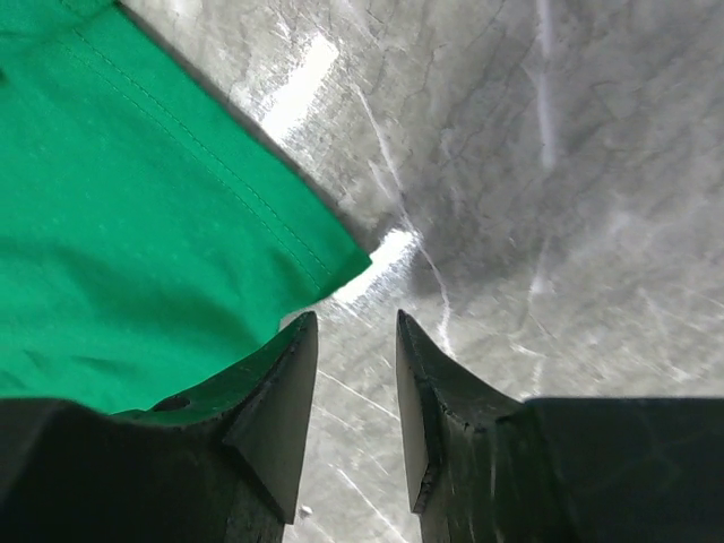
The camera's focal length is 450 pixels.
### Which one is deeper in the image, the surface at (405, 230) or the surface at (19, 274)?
the surface at (19, 274)

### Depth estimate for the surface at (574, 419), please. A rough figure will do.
3 centimetres

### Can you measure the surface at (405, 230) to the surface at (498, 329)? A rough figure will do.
5 centimetres

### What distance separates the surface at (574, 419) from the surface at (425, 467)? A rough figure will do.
5 centimetres

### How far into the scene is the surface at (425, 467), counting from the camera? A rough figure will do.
7 centimetres

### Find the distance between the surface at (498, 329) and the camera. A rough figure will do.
16 centimetres

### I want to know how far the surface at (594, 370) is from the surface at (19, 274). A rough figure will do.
23 centimetres

